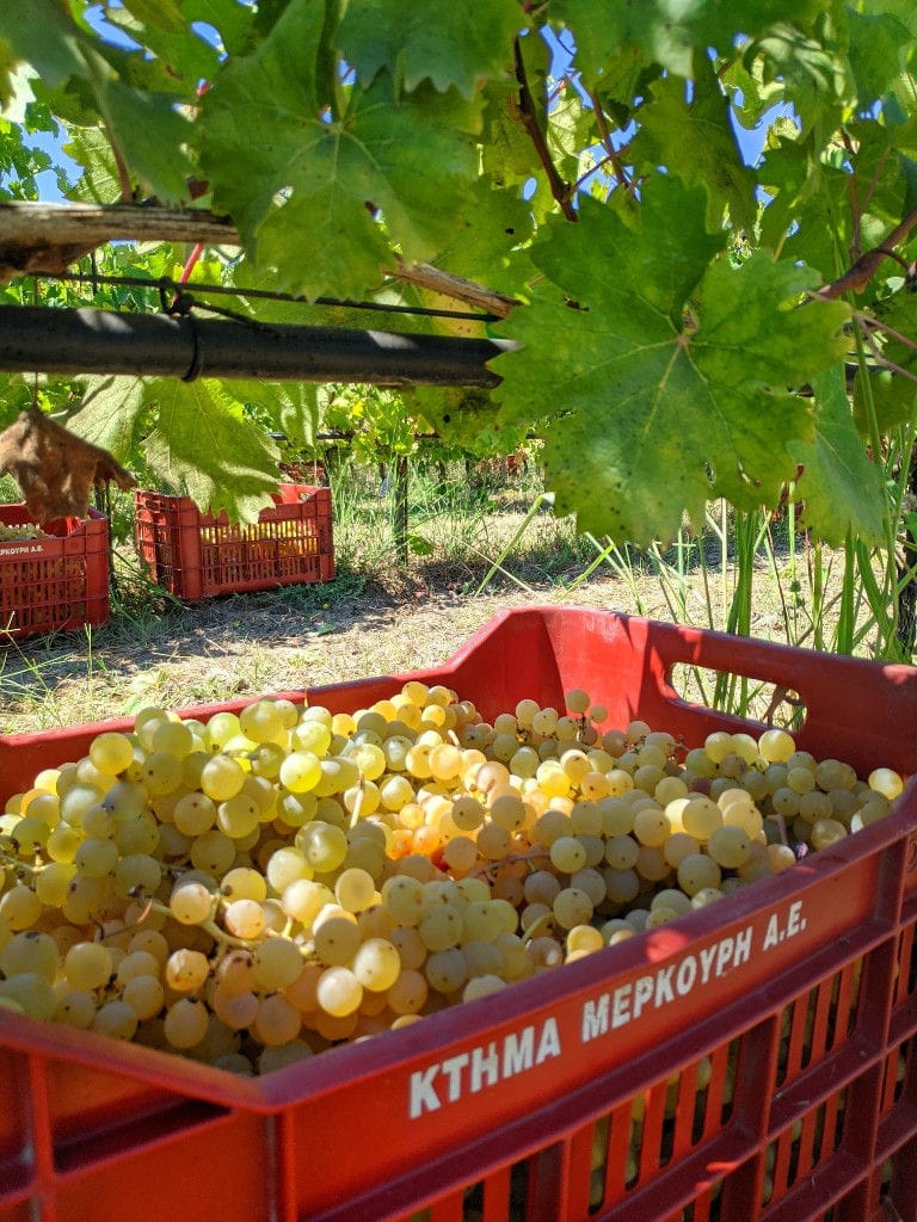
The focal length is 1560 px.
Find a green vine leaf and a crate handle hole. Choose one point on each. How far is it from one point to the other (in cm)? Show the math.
Green vine leaf: at (663, 366), depth ≈ 63.8 cm
Crate handle hole: at (740, 696), depth ≈ 99.1 cm
Difference in the image plane ≈ 18.0 cm
Depth difference = 99.1 − 63.8 = 35.3 cm
Straight-line distance = √(difference in the image plane² + depth difference²) = √(18.0² + 35.3²) = 39.6 cm
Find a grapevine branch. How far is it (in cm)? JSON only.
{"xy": [539, 136], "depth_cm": 71.6}
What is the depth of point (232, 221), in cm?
58.4
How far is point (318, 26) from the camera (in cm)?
56.7
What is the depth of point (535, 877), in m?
0.646
